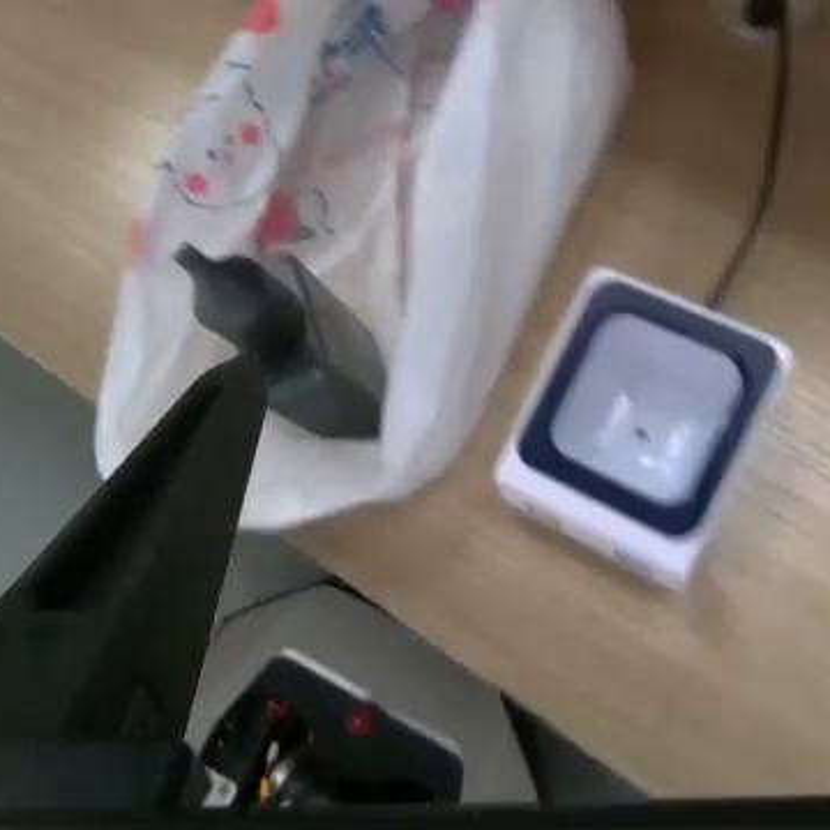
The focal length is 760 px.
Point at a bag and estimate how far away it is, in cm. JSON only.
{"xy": [390, 139], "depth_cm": 42.7}
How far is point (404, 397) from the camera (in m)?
0.324
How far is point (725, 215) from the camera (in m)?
0.387
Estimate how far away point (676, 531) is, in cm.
29.4
